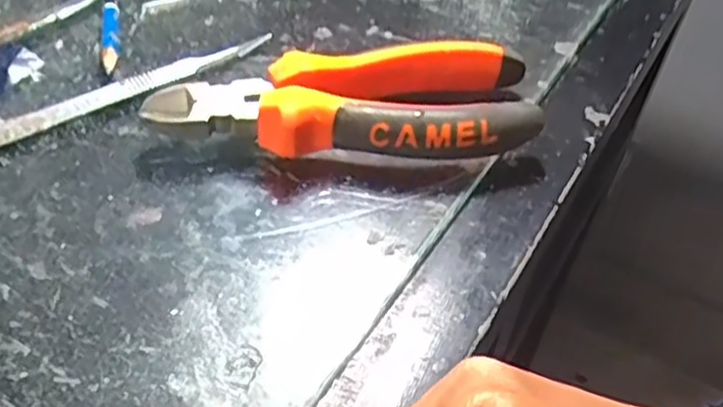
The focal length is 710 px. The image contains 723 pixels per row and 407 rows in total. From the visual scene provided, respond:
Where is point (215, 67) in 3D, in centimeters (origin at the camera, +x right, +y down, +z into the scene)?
(-6.6, -6.1, 31.8)

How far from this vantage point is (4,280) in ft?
0.77

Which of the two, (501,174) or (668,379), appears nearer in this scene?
(501,174)

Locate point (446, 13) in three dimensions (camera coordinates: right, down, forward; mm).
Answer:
(43, -98, 364)

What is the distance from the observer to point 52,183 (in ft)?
0.87

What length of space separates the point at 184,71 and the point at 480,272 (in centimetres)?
15.8

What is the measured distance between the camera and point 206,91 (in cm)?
27.6

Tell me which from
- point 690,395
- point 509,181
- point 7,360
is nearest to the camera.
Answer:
point 7,360

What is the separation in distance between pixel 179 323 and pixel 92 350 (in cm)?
2.7

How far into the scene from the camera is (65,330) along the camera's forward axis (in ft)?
0.73

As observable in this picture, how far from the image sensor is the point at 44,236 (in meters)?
0.25

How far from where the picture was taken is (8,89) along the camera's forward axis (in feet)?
0.98

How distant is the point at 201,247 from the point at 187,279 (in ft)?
0.05

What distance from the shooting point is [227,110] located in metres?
0.27

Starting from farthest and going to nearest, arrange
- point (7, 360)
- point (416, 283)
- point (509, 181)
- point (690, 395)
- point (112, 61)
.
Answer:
point (690, 395), point (112, 61), point (509, 181), point (416, 283), point (7, 360)

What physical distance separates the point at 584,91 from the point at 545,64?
23 millimetres

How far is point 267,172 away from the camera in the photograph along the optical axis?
0.902 ft

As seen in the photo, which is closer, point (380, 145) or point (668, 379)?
point (380, 145)

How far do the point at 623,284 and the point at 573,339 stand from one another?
15.8cm

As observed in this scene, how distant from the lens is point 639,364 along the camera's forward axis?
1.09m

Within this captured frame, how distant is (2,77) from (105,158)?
0.07 meters

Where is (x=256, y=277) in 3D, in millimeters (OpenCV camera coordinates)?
(-36, 25, 242)

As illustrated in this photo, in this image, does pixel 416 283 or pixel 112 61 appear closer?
pixel 416 283
